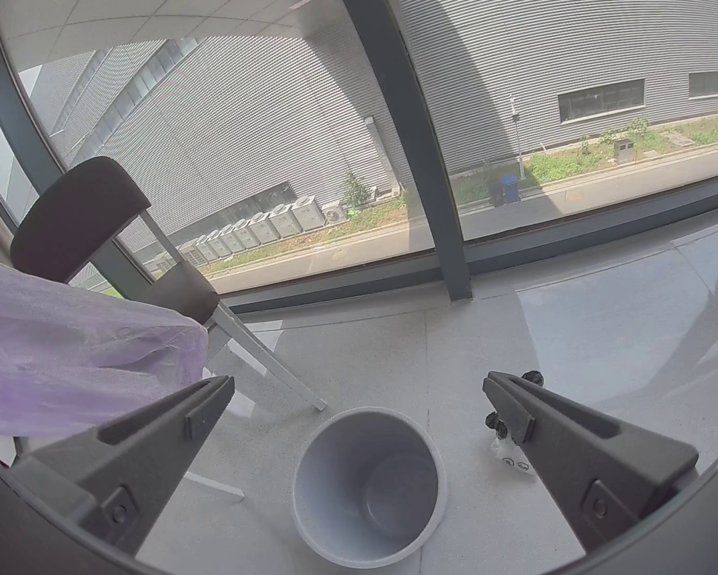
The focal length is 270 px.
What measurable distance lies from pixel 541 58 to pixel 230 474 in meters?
1.291

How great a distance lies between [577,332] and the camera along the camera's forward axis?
1.773 feet

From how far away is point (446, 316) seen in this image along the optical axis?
0.741 metres

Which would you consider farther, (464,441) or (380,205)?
(380,205)

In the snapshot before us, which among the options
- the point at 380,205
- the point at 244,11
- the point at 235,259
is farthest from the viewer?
the point at 235,259

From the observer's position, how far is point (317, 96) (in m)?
0.553

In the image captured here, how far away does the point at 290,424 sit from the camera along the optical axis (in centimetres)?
70.5

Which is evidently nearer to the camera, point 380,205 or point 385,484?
point 385,484

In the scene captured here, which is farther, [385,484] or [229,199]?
[229,199]

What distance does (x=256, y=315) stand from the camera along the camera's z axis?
1.100 meters

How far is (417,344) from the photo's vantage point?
72.4 cm

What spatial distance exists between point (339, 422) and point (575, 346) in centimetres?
53.2

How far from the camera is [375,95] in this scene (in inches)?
21.17

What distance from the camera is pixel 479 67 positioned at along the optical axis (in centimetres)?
44.8

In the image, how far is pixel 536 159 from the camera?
0.580 meters

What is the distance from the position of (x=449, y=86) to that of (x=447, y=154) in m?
0.169

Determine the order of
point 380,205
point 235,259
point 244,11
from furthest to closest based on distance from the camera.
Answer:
point 235,259 > point 380,205 > point 244,11

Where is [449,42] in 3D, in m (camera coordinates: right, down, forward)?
(0.199, -0.509, 0.420)

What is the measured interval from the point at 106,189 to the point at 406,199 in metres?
0.796

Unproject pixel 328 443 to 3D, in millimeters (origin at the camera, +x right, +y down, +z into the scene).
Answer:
(-49, 261, 430)

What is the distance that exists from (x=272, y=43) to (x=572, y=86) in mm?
723

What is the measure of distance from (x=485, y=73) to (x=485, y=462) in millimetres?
812

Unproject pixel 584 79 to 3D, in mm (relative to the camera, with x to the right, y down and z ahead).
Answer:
(535, -457, 402)
